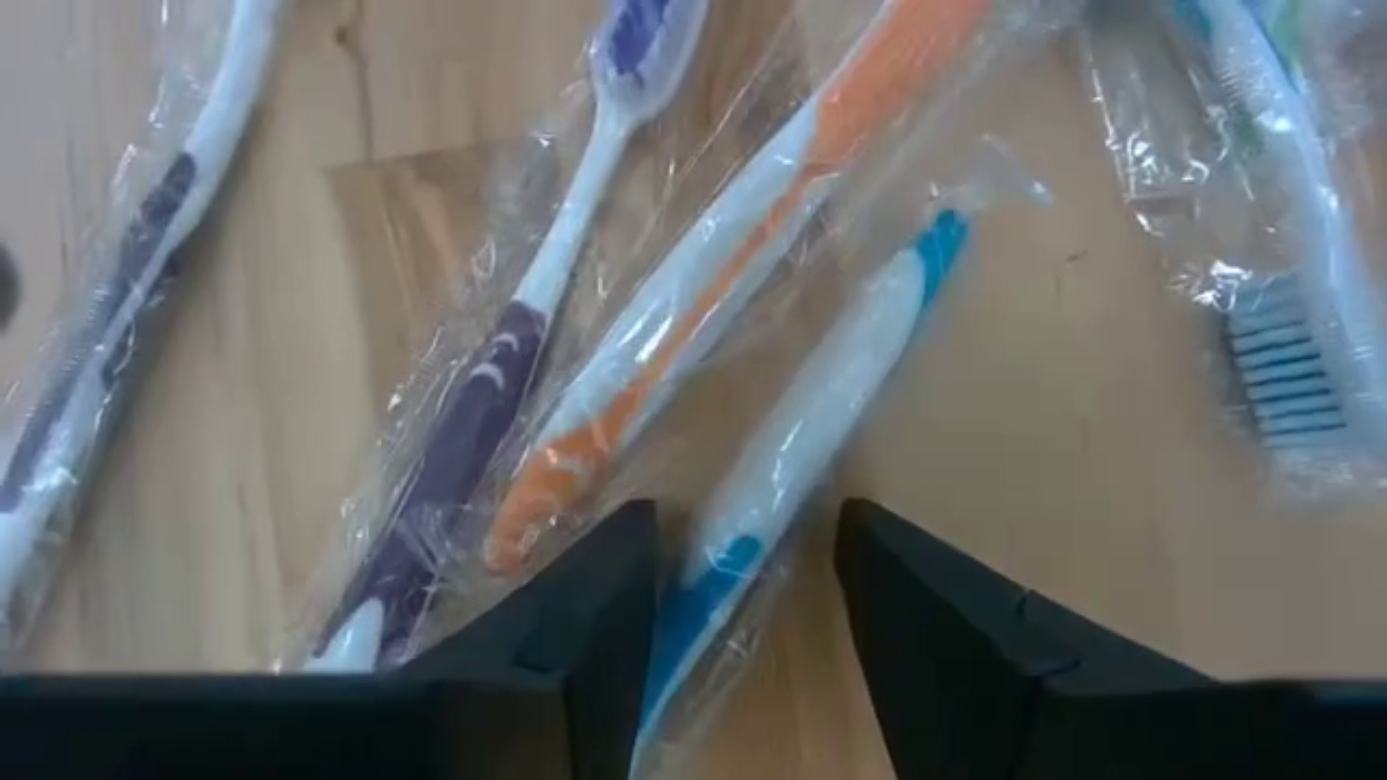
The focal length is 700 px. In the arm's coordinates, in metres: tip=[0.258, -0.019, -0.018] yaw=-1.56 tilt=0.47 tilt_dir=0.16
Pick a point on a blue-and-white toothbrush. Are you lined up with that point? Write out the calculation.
Blue-and-white toothbrush: at (813, 466)
Where the gripper would land: (762, 519)
Gap right in the image ≈ 0.007 m
Gap up in the image ≈ 0.008 m
Image right, in the arm's axes = (cos(yaw), sin(yaw)) = (cos(-1.56), sin(-1.56)) = (0.011, -1.000)
Image up, in the arm's axes = (-sin(yaw), cos(yaw)) = (1.000, 0.011)
Move = gap right × image right + gap up × image up = 0.007 × (0.011, -1.000) + 0.008 × (1.000, 0.011) = (0.008, -0.007) m
Goal = tip + move = (0.258, -0.019) + (0.008, -0.007) = (0.266, -0.026) m
Length of the move = √(0.008² + (-0.007)²) = 0.011 m
Lined up (within 0.02 m)? 0.011 < 0.02, so yes
